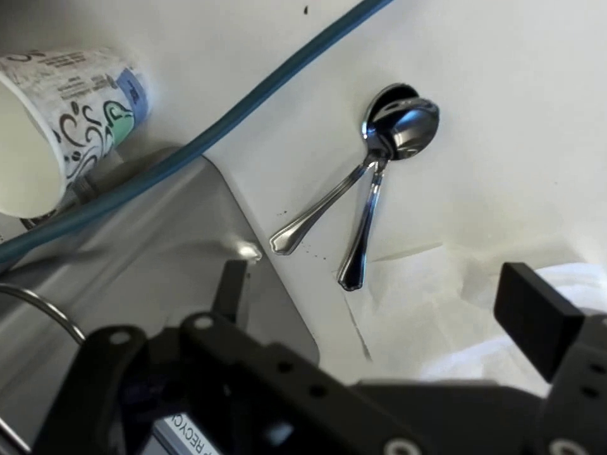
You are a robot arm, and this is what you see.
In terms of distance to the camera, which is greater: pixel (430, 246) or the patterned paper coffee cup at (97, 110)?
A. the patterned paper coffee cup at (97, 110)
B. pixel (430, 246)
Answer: B
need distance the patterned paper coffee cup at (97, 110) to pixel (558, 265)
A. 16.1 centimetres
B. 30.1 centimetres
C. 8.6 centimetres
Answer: B
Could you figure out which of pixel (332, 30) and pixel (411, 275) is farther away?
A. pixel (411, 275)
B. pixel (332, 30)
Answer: A
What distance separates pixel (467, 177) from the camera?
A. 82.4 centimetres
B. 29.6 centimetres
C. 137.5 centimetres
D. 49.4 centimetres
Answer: B
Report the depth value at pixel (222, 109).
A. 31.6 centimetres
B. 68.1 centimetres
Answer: A
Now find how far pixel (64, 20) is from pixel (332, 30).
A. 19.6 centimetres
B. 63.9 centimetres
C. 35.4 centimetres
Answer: A
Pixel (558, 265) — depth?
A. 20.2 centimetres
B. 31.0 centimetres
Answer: B
